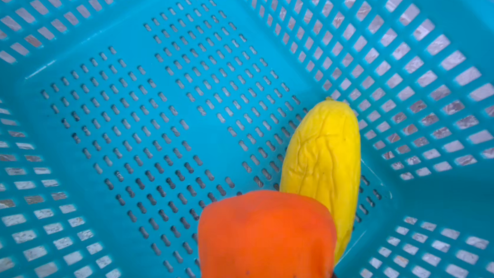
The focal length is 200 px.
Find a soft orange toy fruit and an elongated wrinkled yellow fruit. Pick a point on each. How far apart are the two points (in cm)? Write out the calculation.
Soft orange toy fruit: at (267, 234), depth ≈ 6.9 cm
Elongated wrinkled yellow fruit: at (322, 161), depth ≈ 13.2 cm
Offset in the image plane ≈ 4.3 cm
Depth offset = 13.2 - 6.9 = 6.3 cm
Total distance = sqrt(offset in the image plane^2 + depth offset^2) = sqrt(4.3^2 + 6.3^2) = 7.6 cm
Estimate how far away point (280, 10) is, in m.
0.162
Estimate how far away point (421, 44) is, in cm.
10.8
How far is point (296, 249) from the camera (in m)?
0.069
